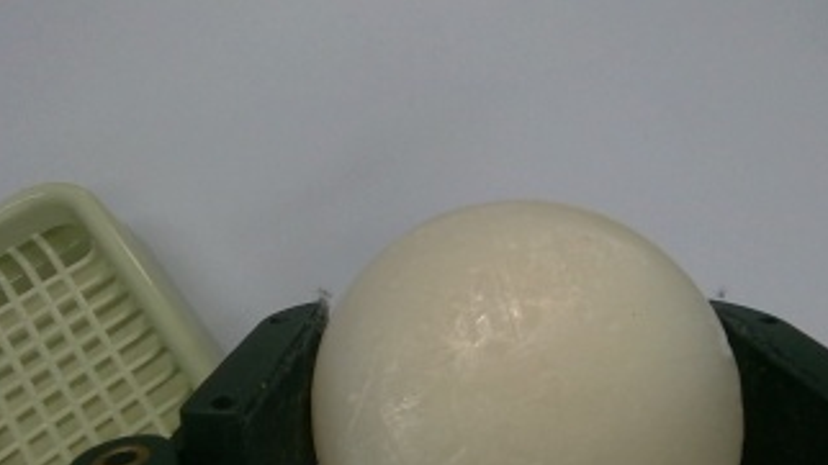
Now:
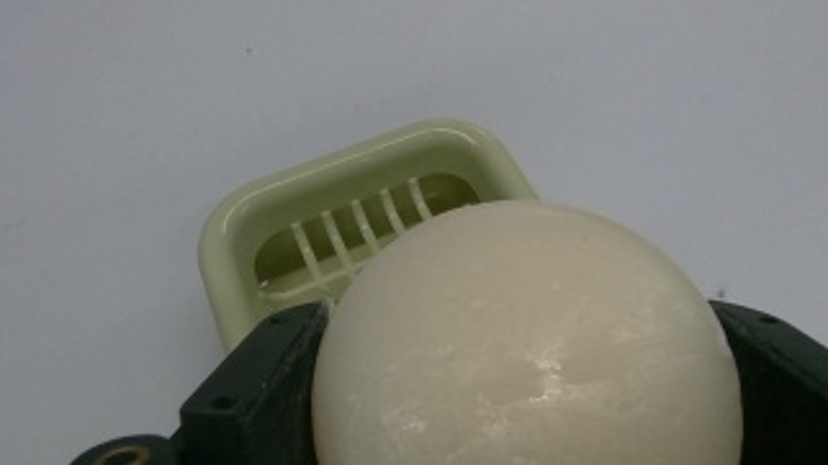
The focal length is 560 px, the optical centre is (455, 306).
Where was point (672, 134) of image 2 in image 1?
[289, 149]
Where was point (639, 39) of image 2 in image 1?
[264, 78]
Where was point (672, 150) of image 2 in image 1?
[289, 161]
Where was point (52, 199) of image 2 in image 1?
out of view
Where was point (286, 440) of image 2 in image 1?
on the gripper
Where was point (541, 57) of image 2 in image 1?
[182, 111]
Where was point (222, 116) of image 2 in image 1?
out of view
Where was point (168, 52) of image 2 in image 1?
out of view
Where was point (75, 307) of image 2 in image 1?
out of view
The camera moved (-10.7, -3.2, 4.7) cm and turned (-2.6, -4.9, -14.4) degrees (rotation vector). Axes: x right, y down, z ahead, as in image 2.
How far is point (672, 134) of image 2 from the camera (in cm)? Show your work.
Match in image 1: (289, 149)
Lens distortion: small
Corrected for the turn = (289, 149) rotated by (2.6, 4.9, 14.4) degrees = (384, 94)
Shift in x = 384 - 672 = -288 px
Pixels from centre = 384 - 455 = -71 px
Depth = (focal length * move right - pixels from centre * move ahead) / shift = (560 * (-10.7) - (-71) * 4.7) / (-288) = (-5992 - (-333.7)) / (-288) = -5658.3 / (-288) = 19.6 cm
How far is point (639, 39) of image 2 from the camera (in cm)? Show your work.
Match in image 1: (264, 78)
Lens distortion: small
Corrected for the turn = (264, 78) rotated by (2.6, 4.9, 14.4) degrees = (377, 18)
Shift in x = 377 - 639 = -262 px
Pixels from centre = 377 - 455 = -78 px
Depth = (focal length * move right - pixels from centre * move ahead) / shift = (560 * (-10.7) - (-78) * 4.7) / (-262) = (-5992 - (-366.6)) / (-262) = -5625.4 / (-262) = 21.5 cm
